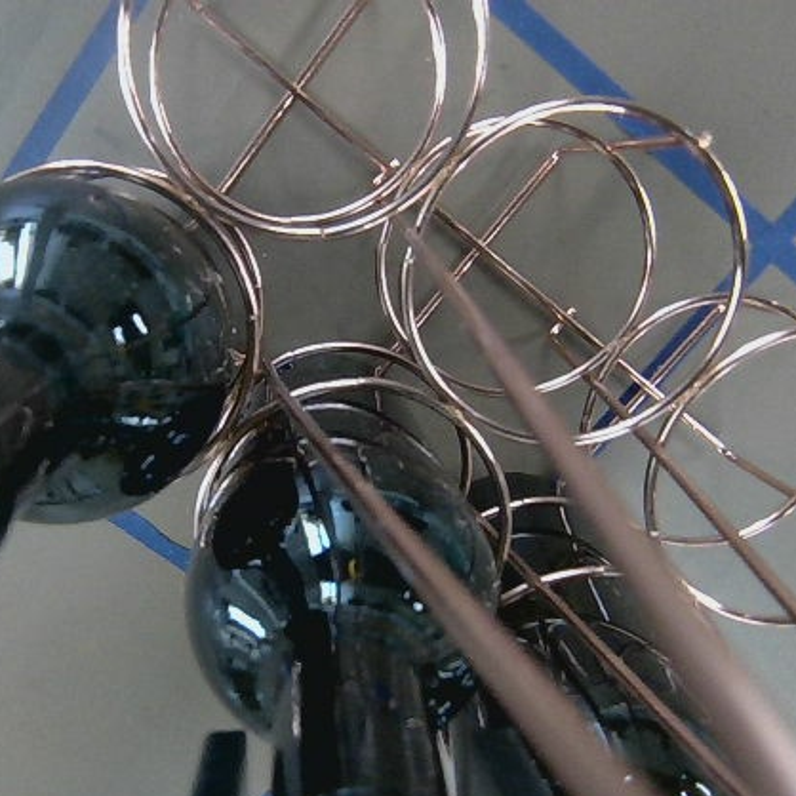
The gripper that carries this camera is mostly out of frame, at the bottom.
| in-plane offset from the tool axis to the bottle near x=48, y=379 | left: 54 mm, up: 73 mm |
